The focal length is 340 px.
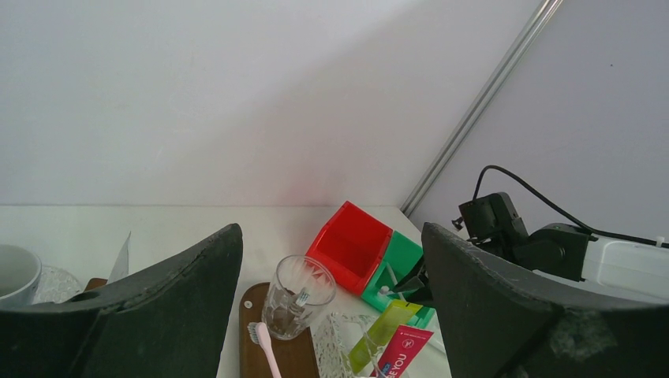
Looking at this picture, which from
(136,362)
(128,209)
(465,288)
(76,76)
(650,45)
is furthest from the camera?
(650,45)

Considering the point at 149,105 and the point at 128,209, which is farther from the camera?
the point at 128,209

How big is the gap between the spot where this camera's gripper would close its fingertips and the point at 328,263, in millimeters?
467

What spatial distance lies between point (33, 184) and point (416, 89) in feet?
2.23

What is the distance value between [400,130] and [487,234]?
1.255 feet

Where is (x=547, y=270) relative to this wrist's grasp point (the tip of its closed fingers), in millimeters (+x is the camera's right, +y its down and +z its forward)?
(262, 82, 266)

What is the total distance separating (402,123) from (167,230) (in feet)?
1.75

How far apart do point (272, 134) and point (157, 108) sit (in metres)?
0.19

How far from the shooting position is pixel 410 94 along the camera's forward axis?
2.402ft

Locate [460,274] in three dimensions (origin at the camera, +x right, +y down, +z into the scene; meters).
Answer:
(0.039, 0.026, 0.105)

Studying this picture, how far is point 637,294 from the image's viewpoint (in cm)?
37.0

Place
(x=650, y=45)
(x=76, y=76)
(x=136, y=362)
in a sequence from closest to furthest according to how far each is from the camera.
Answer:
(x=136, y=362) < (x=76, y=76) < (x=650, y=45)

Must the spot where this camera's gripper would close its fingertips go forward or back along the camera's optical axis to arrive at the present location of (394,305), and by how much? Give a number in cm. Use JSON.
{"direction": "forward", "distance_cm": 27.6}

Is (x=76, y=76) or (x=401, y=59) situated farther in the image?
(x=401, y=59)

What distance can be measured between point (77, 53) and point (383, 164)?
630 millimetres

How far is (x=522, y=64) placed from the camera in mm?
816

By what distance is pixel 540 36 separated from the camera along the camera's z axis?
789 mm

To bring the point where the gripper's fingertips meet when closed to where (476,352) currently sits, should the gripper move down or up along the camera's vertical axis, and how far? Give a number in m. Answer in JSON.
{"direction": "down", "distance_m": 0.028}

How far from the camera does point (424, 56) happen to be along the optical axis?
0.68 m

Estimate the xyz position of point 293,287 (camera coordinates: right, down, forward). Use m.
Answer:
(-0.061, 0.137, 0.476)

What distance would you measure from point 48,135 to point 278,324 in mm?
382

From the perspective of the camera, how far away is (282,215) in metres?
0.73

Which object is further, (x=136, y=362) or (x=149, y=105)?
(x=149, y=105)

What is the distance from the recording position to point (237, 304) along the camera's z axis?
0.49m

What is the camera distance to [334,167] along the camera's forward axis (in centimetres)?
75.9

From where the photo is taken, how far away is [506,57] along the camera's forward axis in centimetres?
81.9

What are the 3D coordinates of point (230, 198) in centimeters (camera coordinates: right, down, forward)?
(-20.5, 1.7, 65.9)
